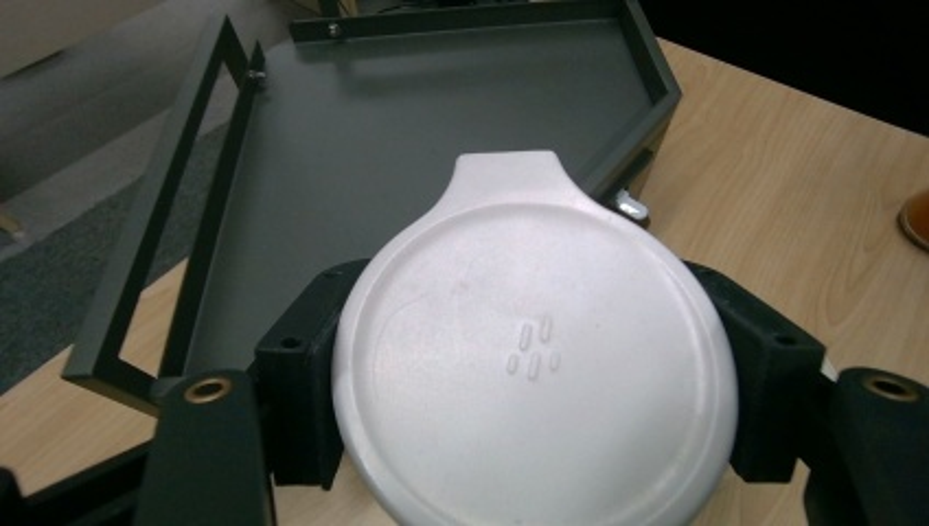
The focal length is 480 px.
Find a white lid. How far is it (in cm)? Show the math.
Position in the image: (533, 375)
Endpoints: (338, 337), (724, 337)
Span in the image = 724 - 338 = 386 px
Physical span ~ 5.7 cm
Depth = focal length * physical span / span in the image = 480 * 5.7 / 386 = 7.1 cm
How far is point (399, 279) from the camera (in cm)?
7.5
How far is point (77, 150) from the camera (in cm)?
146.5
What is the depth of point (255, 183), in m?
0.278
